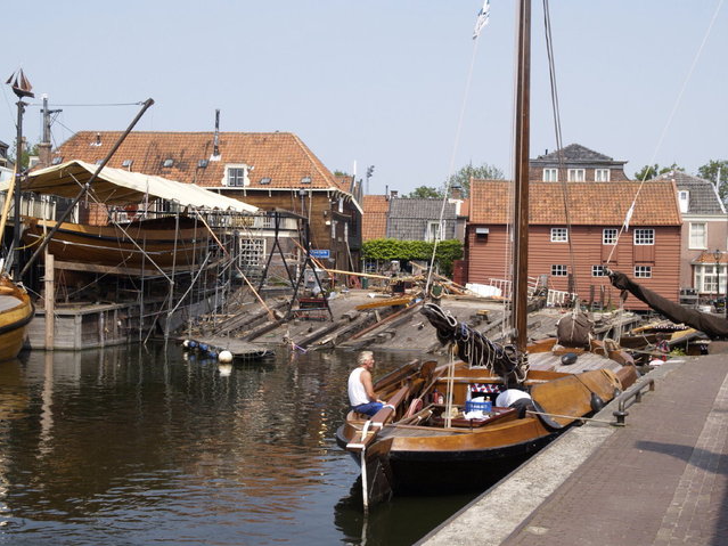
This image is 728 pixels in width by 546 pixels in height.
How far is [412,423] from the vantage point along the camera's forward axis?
46.9 feet

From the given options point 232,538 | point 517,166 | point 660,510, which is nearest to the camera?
point 660,510

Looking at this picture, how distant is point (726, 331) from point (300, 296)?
3462cm

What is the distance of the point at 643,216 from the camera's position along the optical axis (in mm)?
52542

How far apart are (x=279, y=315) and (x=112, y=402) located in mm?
17444

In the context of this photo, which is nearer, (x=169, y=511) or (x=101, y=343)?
(x=169, y=511)

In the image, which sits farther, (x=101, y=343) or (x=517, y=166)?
(x=101, y=343)

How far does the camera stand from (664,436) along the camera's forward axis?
549 inches

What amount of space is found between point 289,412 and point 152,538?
10.1 metres

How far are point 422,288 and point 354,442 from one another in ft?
110

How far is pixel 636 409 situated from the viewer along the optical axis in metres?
16.5

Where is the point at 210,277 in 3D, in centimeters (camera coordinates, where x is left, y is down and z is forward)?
(802, 24, 4612)

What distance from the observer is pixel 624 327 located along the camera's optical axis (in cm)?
4301

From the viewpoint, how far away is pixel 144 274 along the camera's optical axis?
38.3m

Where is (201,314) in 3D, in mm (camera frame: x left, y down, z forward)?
(7829, 1971, 42526)

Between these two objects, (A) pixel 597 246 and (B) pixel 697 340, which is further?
(A) pixel 597 246

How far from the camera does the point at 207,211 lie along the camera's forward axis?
1577 inches

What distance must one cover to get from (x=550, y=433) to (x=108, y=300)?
28.0m

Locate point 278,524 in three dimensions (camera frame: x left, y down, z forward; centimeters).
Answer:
(124, 364, 1280)

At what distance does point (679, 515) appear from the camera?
9276mm

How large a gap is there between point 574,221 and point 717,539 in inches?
1818

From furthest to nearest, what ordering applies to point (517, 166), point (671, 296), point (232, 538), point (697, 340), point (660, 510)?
point (671, 296), point (697, 340), point (517, 166), point (232, 538), point (660, 510)

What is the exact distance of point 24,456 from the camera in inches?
653
